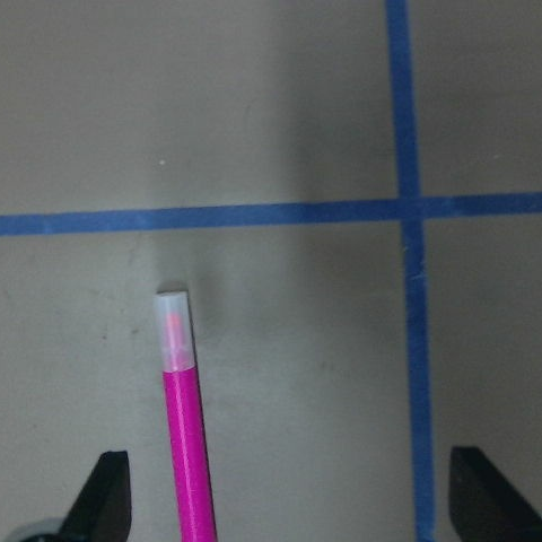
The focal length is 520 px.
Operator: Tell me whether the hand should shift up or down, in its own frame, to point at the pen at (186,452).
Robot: down
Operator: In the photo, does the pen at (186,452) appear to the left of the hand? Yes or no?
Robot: yes
